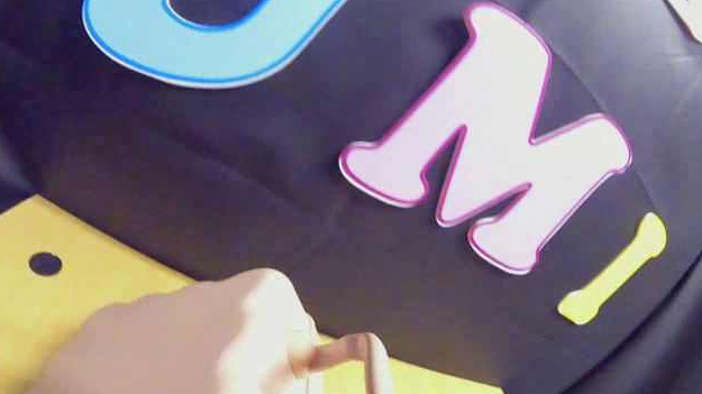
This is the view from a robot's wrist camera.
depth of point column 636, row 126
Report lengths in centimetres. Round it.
approx. 42 centimetres

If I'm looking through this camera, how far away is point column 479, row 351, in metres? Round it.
approx. 0.62 metres

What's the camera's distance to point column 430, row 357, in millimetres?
approx. 621 millimetres

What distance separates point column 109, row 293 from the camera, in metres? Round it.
approx. 0.43 metres

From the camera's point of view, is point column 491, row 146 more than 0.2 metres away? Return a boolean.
true

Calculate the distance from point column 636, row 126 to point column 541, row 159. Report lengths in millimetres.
approx. 209 millimetres

